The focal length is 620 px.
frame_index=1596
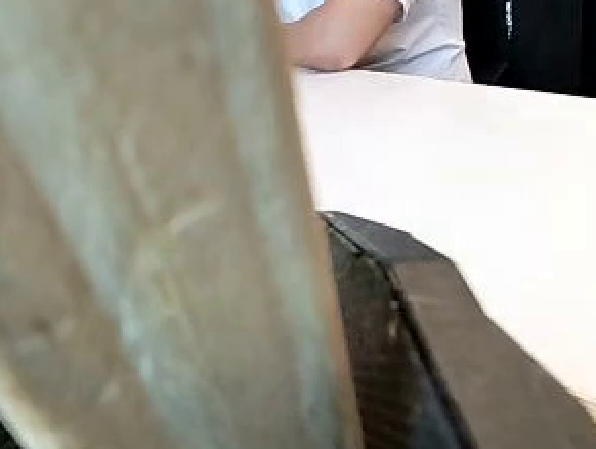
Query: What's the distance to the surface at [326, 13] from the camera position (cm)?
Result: About 94.4 centimetres.
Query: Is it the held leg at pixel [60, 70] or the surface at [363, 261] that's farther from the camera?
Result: The surface at [363, 261].
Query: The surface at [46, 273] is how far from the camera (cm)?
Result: About 5.0 centimetres.
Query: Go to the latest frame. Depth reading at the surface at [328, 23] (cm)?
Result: About 93.9 centimetres.
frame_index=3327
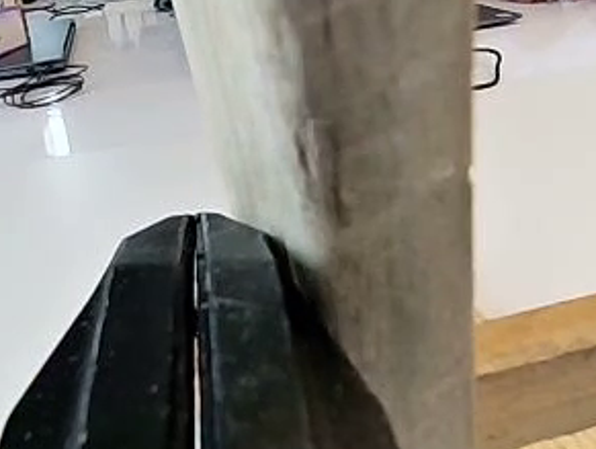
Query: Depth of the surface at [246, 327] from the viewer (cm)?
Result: About 6.5 centimetres.
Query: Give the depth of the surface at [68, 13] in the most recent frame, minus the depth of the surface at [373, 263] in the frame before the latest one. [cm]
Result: 104.3 centimetres.
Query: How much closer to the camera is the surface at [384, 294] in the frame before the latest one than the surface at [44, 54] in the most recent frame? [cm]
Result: 73.6 centimetres.
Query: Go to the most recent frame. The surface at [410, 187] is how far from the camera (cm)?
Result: About 7.7 centimetres.
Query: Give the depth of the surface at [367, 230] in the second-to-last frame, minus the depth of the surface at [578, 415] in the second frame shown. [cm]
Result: -4.6 centimetres.
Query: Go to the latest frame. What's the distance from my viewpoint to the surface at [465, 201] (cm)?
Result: About 8.3 centimetres.
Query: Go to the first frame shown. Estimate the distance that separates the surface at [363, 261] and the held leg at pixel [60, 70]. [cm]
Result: About 4.1 centimetres.
